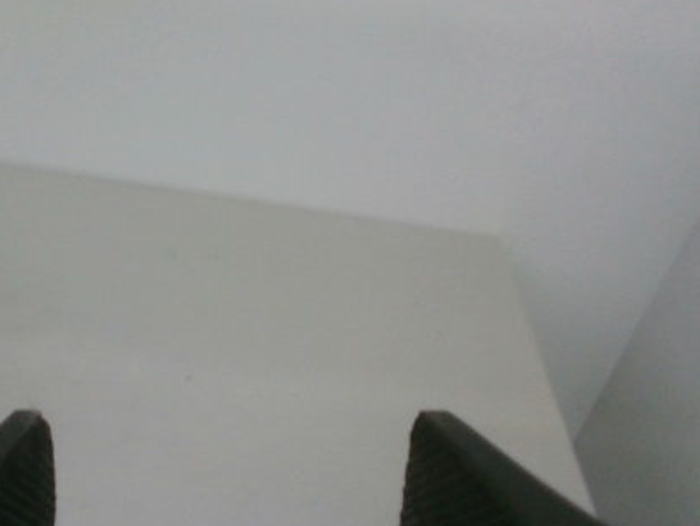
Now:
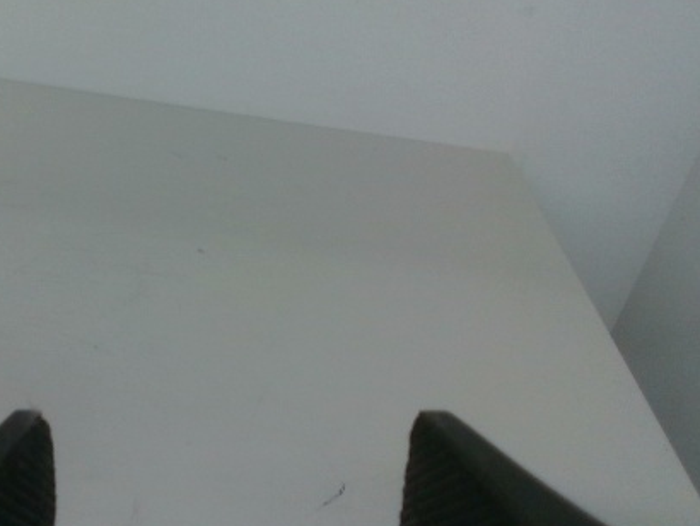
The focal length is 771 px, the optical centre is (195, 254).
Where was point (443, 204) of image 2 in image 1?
[427, 308]
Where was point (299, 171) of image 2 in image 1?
[288, 273]
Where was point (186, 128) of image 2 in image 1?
[180, 222]
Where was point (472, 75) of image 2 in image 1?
[460, 169]
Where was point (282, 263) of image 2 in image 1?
[267, 393]
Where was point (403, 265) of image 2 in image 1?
[384, 389]
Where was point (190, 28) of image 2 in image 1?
[184, 122]
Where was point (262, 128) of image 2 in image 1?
[254, 219]
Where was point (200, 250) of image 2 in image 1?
[189, 379]
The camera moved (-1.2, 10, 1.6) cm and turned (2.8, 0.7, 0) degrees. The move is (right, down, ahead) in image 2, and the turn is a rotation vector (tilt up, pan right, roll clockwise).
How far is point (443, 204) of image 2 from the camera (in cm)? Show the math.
Same point in image 1: (427, 308)
Lens distortion: small
Corrected for the turn = (427, 308) rotated by (-2.8, -0.7, 0) degrees = (418, 346)
Shift in y = 346 - 204 = 142 px
Pixels from centre = 346 - 254 = 92 px
Depth = (focal length * move down - pixels from centre * move ahead) / shift = (771 * 10 - 92 * 1.6) / 142 = (7710 - 147.2) / 142 = 7562.8 / 142 = 53.3 cm
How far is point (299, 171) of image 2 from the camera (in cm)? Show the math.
Same point in image 1: (288, 273)
Lens distortion: small
Corrected for the turn = (288, 273) rotated by (-2.8, -0.7, 0) degrees = (279, 311)
Shift in y = 311 - 171 = 140 px
Pixels from centre = 311 - 254 = 57 px
Depth = (focal length * move down - pixels from centre * move ahead) / shift = (771 * 10 - 57 * 1.6) / 140 = (7710 - 91.2) / 140 = 7618.8 / 140 = 54.4 cm
